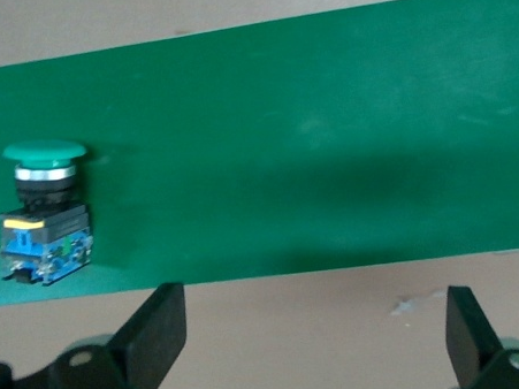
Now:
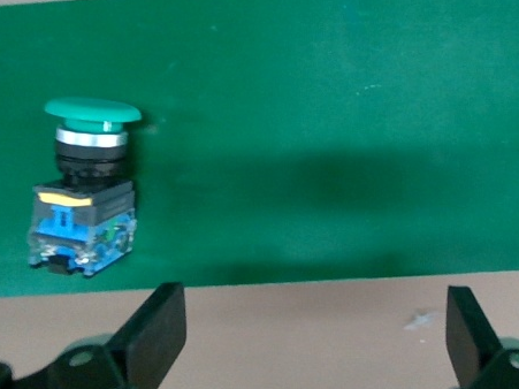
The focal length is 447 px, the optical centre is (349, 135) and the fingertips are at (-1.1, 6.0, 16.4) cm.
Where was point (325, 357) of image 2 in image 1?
[317, 344]
